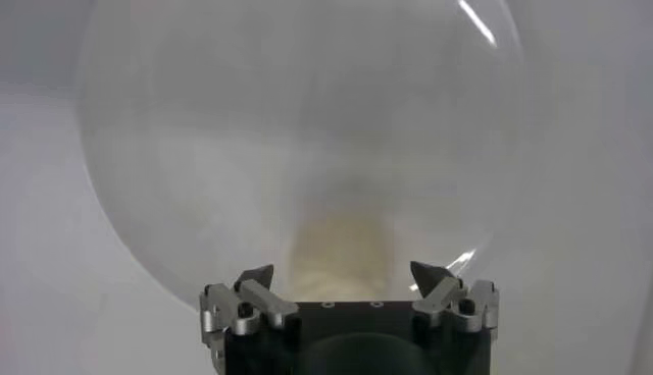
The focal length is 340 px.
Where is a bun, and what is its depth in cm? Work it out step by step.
Pixel: (342, 250)
Opposite edges: (290, 257), (393, 257)
Apparent size = 393 − 290 = 103 px
Physical size ≈ 8.4 cm
Distance = focal length × physical size ÷ apparent size = 340 × 8.4 ÷ 103 = 27.7 cm
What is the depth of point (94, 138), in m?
0.215
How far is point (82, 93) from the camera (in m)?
0.207
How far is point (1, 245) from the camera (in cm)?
23.0
